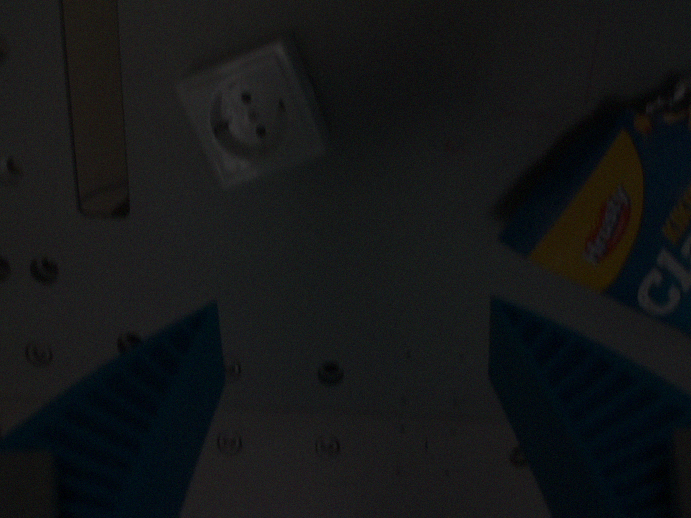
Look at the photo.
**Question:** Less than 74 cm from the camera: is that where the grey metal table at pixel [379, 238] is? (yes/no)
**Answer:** Yes

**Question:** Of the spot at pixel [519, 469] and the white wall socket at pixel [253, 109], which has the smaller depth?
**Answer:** The white wall socket at pixel [253, 109]

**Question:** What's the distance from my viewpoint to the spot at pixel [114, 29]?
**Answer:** About 33.2 cm

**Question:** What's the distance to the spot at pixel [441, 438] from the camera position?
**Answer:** About 43.3 cm

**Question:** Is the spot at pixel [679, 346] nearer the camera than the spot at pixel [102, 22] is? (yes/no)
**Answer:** No

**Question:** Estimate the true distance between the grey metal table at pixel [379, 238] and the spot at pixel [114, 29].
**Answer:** About 17.0 cm

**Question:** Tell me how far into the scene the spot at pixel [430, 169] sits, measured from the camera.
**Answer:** About 36.1 cm

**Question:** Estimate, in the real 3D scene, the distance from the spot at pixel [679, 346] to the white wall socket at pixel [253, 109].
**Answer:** About 28.5 cm

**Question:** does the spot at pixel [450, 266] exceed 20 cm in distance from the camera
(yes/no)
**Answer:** Yes

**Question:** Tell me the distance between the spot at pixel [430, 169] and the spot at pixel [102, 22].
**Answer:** About 17.8 cm

